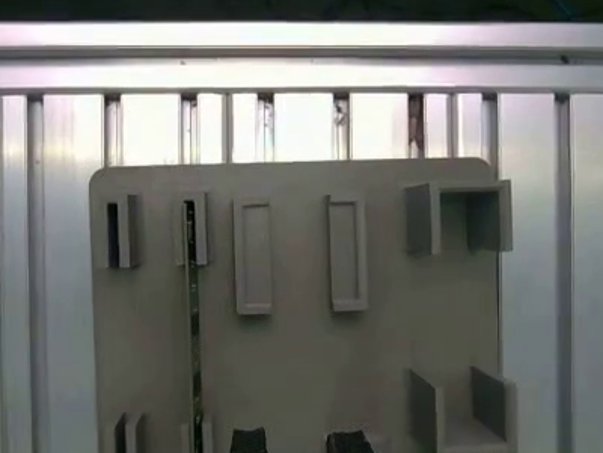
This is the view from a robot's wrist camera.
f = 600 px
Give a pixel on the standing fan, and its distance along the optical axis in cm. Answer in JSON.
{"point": null, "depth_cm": null}
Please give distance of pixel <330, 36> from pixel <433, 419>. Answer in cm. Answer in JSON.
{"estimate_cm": 19.6}
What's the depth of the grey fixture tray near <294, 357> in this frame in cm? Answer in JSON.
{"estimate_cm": 30.4}
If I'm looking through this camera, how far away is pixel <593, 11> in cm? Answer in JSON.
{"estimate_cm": 121.7}
